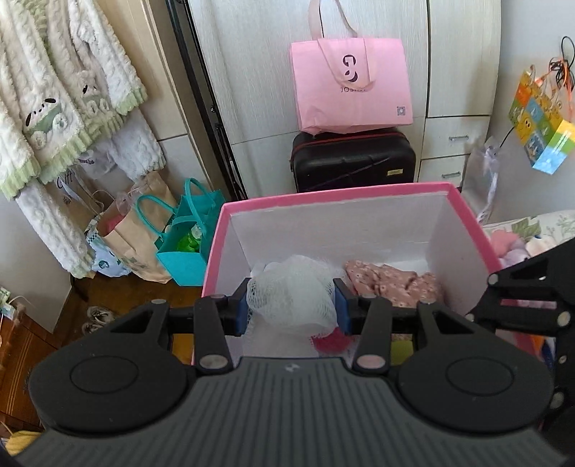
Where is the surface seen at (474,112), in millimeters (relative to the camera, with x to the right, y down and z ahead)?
(724, -428, 809)

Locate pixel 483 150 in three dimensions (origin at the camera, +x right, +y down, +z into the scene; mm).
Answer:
(797, -295, 870)

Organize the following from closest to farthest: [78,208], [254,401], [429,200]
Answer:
[254,401], [429,200], [78,208]

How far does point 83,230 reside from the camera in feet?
2.960

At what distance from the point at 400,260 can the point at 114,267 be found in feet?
3.557

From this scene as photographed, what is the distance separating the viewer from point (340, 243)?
0.254m

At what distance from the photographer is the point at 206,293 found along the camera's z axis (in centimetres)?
16.9

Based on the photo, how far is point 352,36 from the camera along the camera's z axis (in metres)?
0.633

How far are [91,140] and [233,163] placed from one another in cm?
50.6

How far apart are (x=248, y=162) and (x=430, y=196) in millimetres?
782

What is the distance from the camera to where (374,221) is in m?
0.235

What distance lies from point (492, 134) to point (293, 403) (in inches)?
48.83

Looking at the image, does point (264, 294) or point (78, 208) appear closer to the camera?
point (264, 294)

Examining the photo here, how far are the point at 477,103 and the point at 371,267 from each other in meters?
0.982

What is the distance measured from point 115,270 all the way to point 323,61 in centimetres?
108.4

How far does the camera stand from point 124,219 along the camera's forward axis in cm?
76.1

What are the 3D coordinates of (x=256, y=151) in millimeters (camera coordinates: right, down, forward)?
(-114, -241, 895)

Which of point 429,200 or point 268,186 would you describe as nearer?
point 429,200

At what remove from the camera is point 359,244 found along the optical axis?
255mm

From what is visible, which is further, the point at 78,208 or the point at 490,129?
the point at 78,208

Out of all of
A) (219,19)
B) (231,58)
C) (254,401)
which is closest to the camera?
(254,401)

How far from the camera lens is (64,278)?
3.217 ft

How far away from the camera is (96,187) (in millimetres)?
1054
